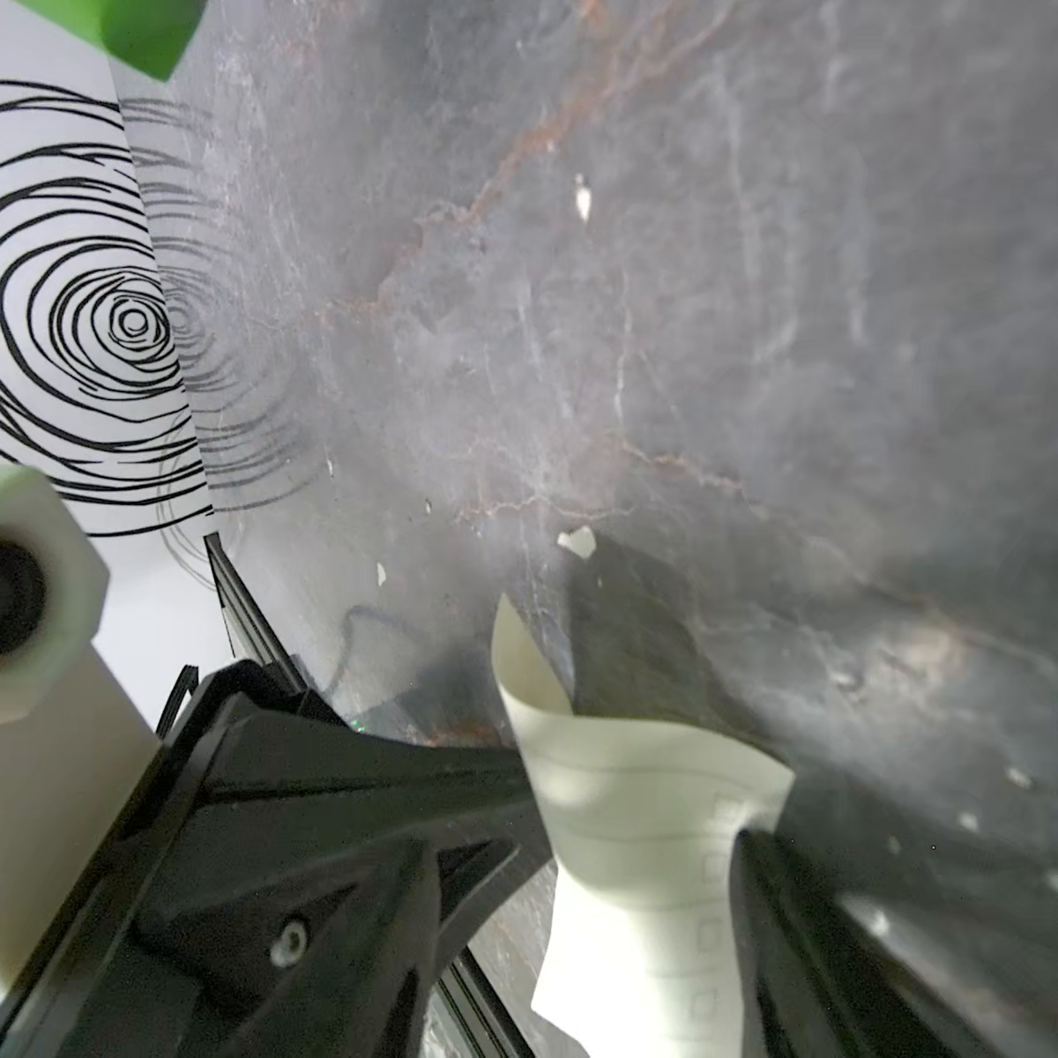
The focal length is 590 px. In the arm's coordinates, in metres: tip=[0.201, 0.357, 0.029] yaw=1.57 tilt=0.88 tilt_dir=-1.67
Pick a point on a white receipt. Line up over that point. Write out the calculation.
White receipt: pixel (650, 791)
Where the gripper would land: (648, 817)
Offset right in the image ~ 0.000 m
Offset up in the image ~ 0.005 m
Image right, in the arm's axes = (cos(yaw), sin(yaw)) = (cos(1.57), sin(1.57)) = (0.001, 1.000)
Image up, in the arm's axes = (-sin(yaw), cos(yaw)) = (-1.000, 0.001)
Move = offset right * image right + offset up * image up = 0.000 * (0.001, 1.000) + 0.005 * (-1.000, 0.001) = (-0.005, 0.000) m
Target = tip + move = (0.201, 0.357) + (-0.005, 0.000) = (0.196, 0.357) m
Distance to move = sqrt((-0.005)**2 + 0.000**2) = 0.005 m
Already lined up (within 0.02 m)? 0.005 < 0.02, so yes
